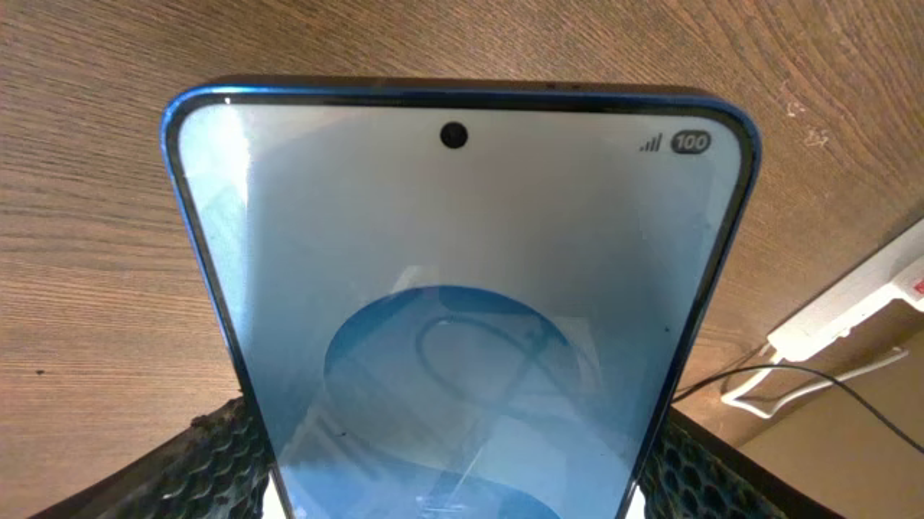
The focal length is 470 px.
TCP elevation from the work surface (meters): 0.11
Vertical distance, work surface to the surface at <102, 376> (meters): 0.00
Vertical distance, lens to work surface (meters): 0.15
